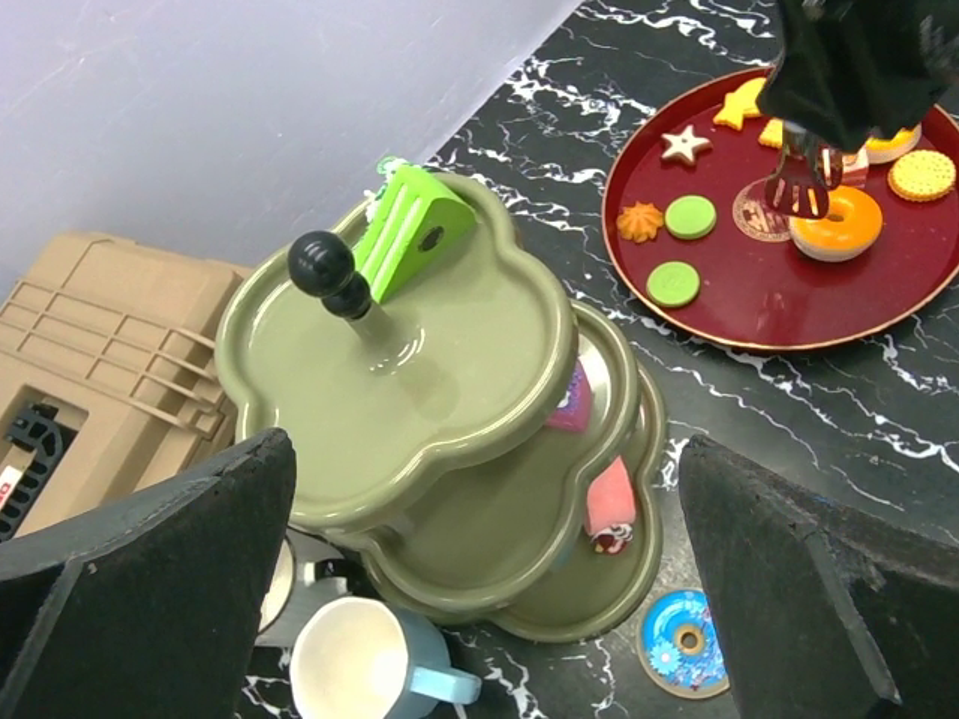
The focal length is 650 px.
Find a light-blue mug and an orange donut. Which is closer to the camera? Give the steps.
Light-blue mug: pixel (372, 673), depth ≈ 40.5 cm
Orange donut: pixel (830, 238), depth ≈ 51.2 cm
Comparison: 40.5 < 51.2
Closer to the camera: light-blue mug
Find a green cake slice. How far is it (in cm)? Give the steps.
Location: (424, 217)
Edge pixels: (379, 201), (430, 262)
Size in the image = √((430 − 379)² + (262 − 201)²) = 80 px
Physical size ≈ 4.1 cm
Distance from the camera = focal length × physical size / size in the image = 650 × 4.1 / 80 = 33.3 cm
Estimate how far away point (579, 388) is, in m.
0.392
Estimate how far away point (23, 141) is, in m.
0.504
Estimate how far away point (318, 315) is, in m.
0.361
